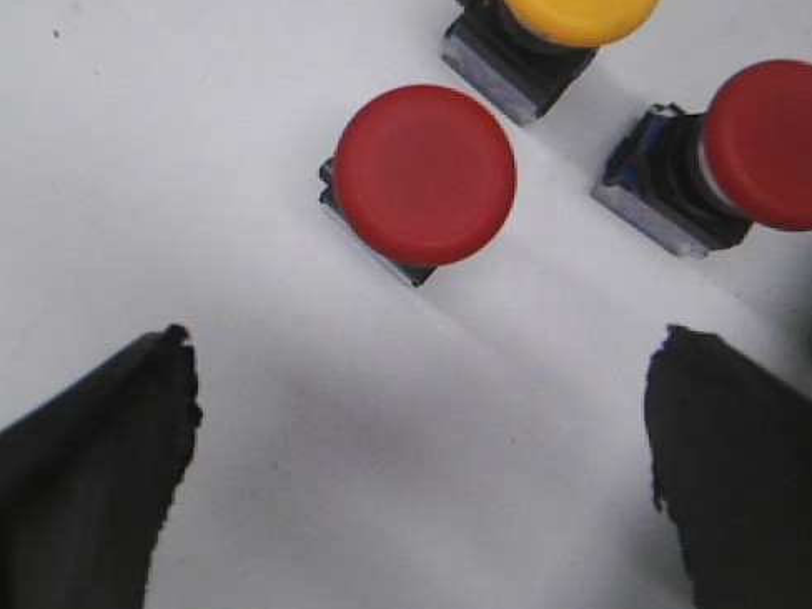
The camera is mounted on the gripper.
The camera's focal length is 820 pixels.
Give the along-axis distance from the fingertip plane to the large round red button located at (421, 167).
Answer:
~0.062 m.
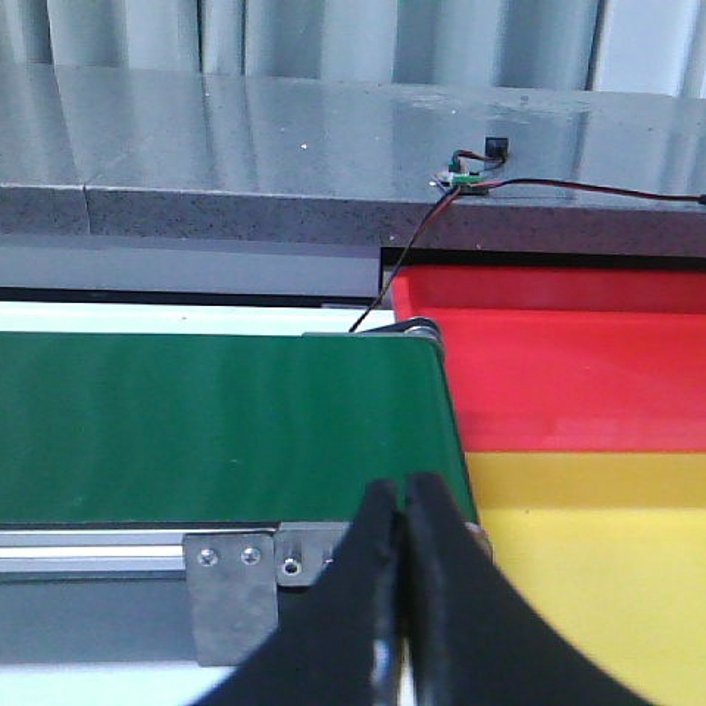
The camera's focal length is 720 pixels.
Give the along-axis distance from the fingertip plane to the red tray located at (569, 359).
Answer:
~0.391 m.
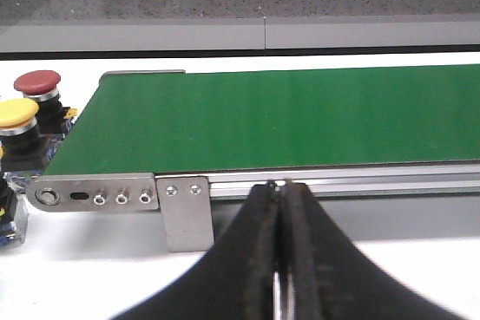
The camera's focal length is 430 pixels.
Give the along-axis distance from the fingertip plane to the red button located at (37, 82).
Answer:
~0.272 m.
